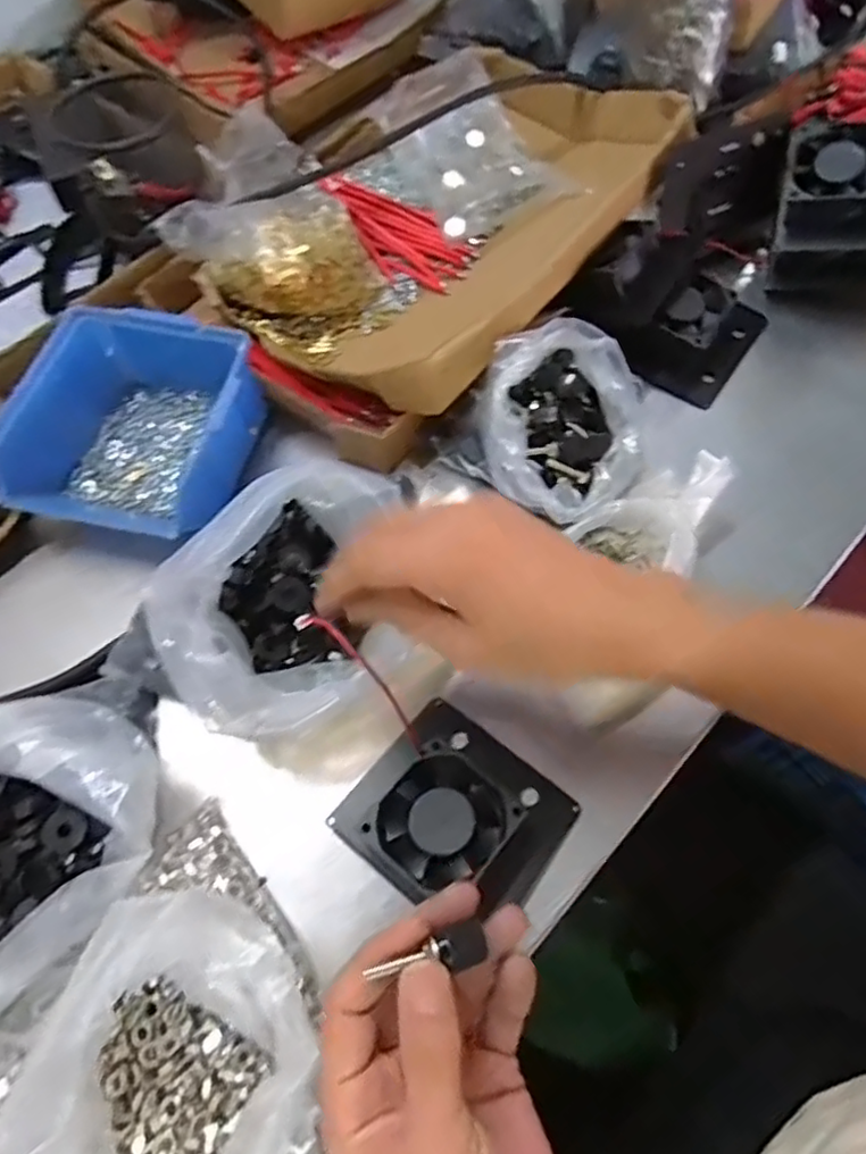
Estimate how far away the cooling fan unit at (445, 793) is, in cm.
35.0
